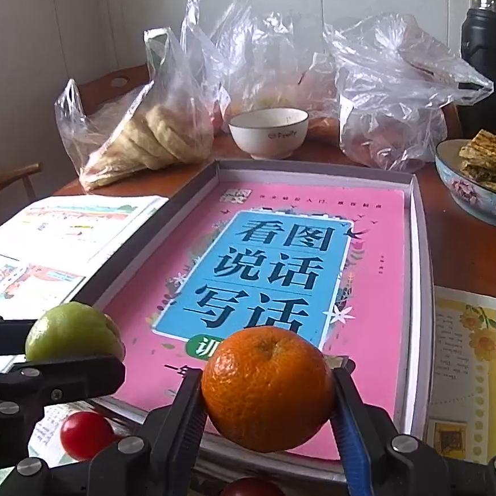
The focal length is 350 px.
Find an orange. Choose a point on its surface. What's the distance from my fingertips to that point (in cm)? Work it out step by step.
Where the fingertips would meet: pixel (272, 383), depth ≈ 12.9 cm
Orange: pixel (268, 383), depth ≈ 9.9 cm
Forward = object depth − fingertip depth = 9.9 − 12.9 = -3.0 cm
Right of the fingertips ≈ -0.1 cm
Down from the fingertips ≈ -0.9 cm
Straight-line distance = √(forward² + right² + down²) = √((-3.0)² + (-0.1)² + (-0.9)²) = 3.1 cm
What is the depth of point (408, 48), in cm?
36.3
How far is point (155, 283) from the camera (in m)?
0.270
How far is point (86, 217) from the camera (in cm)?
40.4
